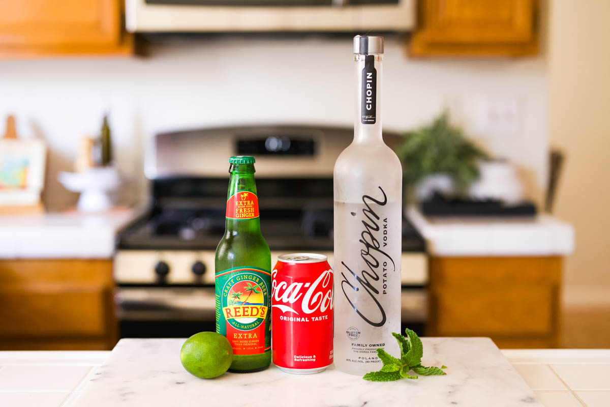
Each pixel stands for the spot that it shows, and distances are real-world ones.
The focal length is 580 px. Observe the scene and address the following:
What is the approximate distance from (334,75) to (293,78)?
163mm

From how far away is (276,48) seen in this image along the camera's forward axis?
228 centimetres

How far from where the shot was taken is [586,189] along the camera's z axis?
4.12 m

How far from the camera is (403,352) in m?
0.68

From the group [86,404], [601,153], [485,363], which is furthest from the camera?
[601,153]

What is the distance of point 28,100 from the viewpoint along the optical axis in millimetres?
2301

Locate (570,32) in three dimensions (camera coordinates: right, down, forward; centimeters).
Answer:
(187, -121, 408)

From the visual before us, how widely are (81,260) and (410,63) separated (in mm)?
1414

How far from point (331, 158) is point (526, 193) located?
803 mm

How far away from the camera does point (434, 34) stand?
197cm

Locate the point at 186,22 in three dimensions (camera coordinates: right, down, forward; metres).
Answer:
(-0.39, -0.60, 1.90)

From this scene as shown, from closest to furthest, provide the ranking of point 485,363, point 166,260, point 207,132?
point 485,363
point 166,260
point 207,132

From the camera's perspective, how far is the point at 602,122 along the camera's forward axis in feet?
13.4

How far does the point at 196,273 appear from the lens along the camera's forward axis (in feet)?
5.58

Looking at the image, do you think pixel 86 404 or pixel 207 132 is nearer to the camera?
pixel 86 404

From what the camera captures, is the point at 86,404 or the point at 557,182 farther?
the point at 557,182

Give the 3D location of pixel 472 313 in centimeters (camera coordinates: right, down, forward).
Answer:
(52, 34, 179)

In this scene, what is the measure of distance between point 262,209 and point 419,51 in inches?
32.1

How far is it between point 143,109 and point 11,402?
175 centimetres

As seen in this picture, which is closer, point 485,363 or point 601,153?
point 485,363

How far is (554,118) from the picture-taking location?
4.12 meters

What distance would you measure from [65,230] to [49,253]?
9 centimetres

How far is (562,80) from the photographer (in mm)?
4117
